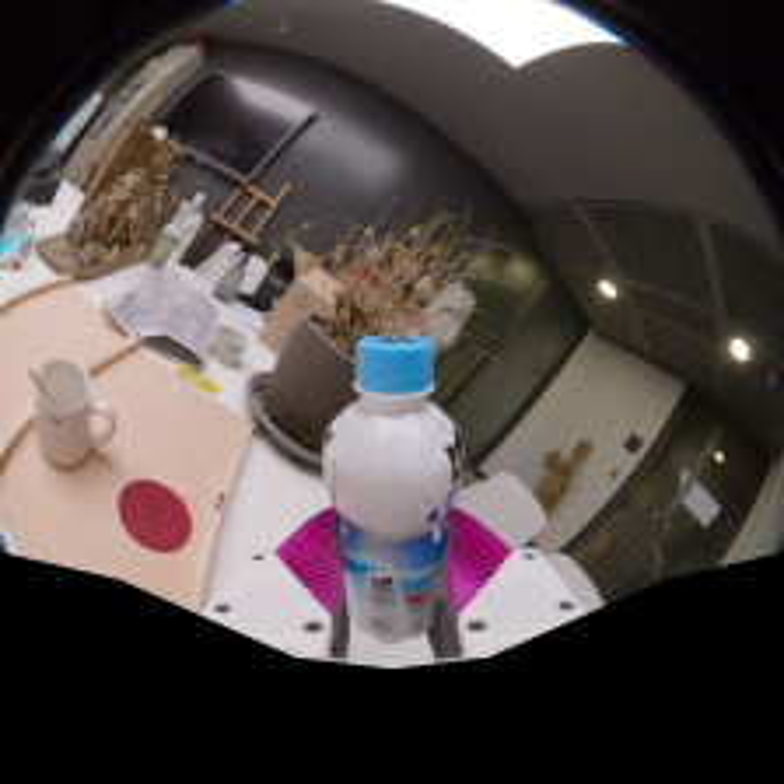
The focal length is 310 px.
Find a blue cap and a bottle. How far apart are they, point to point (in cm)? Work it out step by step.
Blue cap: at (397, 362), depth ≈ 9.5 cm
Bottle: at (393, 491), depth ≈ 9.4 cm
Offset in the image plane ≈ 4.1 cm
Depth offset = 9.5 − 9.4 = 0.1 cm
Total distance = √(offset in the image plane² + depth offset²) = √(4.1² + 0.1²) = 4.1 cm
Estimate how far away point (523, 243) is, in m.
2.850
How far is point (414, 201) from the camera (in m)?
2.269
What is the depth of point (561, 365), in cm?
376.9
